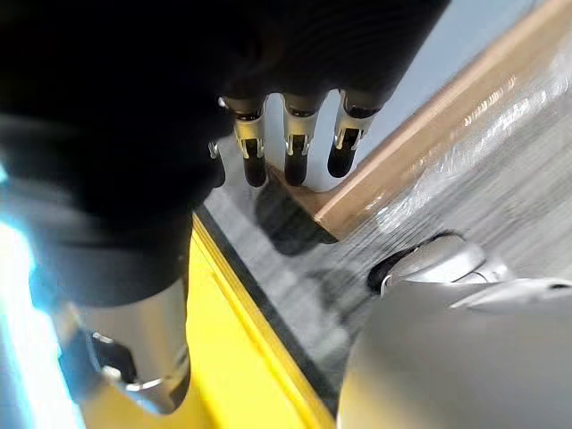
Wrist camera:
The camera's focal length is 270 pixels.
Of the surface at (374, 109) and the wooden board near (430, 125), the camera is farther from the wooden board near (430, 125).
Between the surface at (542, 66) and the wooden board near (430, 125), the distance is twelve inches.
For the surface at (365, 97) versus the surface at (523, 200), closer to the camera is the surface at (365, 97).
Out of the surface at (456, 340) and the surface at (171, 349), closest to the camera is the surface at (171, 349).
